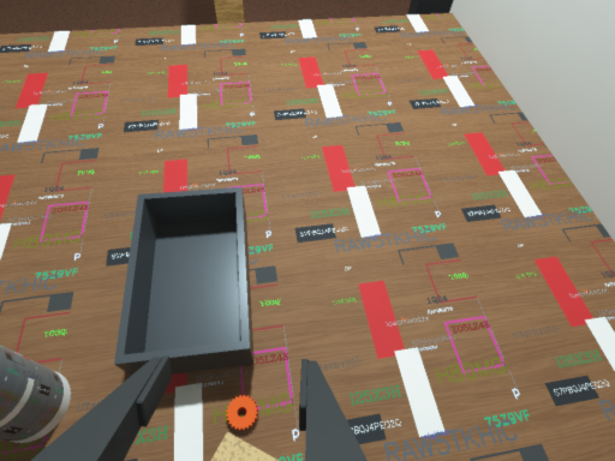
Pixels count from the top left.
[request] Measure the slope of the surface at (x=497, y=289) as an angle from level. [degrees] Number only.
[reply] 0
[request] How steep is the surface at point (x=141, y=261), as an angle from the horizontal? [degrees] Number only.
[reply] 88
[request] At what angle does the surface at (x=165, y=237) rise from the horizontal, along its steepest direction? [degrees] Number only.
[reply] 0
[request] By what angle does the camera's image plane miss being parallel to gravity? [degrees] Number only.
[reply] 57
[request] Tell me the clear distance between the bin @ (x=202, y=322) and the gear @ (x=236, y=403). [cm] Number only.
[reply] 3.2
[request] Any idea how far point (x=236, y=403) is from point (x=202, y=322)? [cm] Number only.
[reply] 10.0
